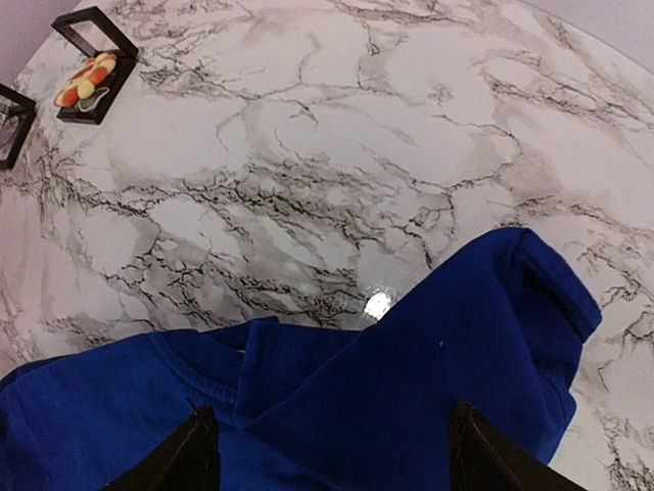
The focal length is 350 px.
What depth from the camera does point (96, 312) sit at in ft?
0.649

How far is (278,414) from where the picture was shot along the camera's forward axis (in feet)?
0.362

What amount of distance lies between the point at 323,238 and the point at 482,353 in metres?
0.104

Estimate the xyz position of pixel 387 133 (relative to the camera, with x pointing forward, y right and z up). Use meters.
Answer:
(0.199, 0.035, 0.066)

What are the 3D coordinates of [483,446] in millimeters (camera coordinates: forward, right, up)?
(67, 36, -47)

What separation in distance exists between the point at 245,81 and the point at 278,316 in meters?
0.165

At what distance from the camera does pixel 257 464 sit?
130 mm

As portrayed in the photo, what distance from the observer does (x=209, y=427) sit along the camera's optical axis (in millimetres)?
88

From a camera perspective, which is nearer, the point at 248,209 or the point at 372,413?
the point at 372,413

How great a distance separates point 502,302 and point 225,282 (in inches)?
5.59

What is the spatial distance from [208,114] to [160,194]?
0.066 meters

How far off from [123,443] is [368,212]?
18.5 cm

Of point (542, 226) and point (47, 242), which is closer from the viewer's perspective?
point (542, 226)

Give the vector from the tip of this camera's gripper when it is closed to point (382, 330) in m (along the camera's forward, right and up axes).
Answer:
(0.025, 0.018, 0.022)

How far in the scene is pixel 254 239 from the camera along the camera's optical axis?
19.3 cm

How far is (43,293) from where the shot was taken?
211 millimetres

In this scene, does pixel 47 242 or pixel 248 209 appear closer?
pixel 248 209

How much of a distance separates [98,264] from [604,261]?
0.325 meters

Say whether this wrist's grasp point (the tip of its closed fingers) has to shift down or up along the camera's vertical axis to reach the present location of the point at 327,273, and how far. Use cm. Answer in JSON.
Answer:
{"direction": "up", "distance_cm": 3.7}

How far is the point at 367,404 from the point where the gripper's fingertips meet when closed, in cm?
2.2

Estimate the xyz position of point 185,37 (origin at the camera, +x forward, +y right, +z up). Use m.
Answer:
(0.257, -0.128, 0.185)

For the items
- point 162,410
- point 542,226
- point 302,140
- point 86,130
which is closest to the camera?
point 162,410

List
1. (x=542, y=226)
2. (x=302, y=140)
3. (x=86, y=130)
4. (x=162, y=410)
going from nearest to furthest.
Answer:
1. (x=162, y=410)
2. (x=542, y=226)
3. (x=302, y=140)
4. (x=86, y=130)

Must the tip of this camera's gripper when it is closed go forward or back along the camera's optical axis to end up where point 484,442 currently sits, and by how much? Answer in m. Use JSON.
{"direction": "back", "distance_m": 0.026}

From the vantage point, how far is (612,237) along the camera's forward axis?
0.161 meters

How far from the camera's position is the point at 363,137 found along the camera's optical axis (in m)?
0.201

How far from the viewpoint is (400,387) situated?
113 mm
